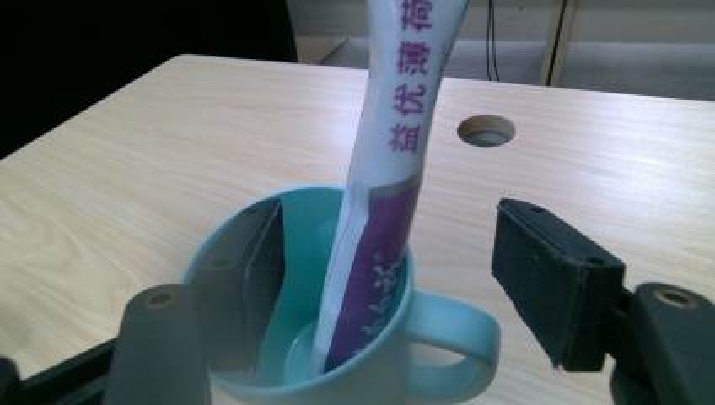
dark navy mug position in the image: no dark navy mug in view
mug pixel: column 397, row 373
measured depth of the spot at column 130, row 277: 28.6 cm
the spot at column 31, row 237 z-depth: 35.0 cm
